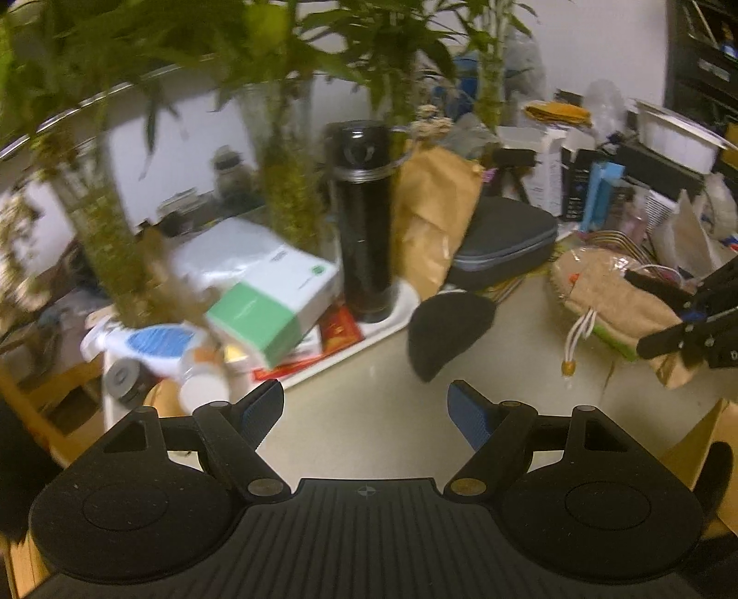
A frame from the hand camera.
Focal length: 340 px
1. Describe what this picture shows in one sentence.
A black robotic gripper is held over a cluttered light-coloured table with leafy plants in glass vases, boxes, bottles, bags and a dark zippered case, while another black gripper reaches in from the right.
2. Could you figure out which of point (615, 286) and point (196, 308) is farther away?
Point (196, 308).
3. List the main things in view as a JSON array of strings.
["robotic grippers", "table", "green plants in glass vases", "black cylindrical flask", "green and white box", "white tray", "brown paper bag", "dark zippered case", "drawstring pouch", "bottles", "white plastic container"]
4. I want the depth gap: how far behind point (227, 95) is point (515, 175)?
About 0.20 m.
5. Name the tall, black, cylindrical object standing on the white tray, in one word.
Thermos
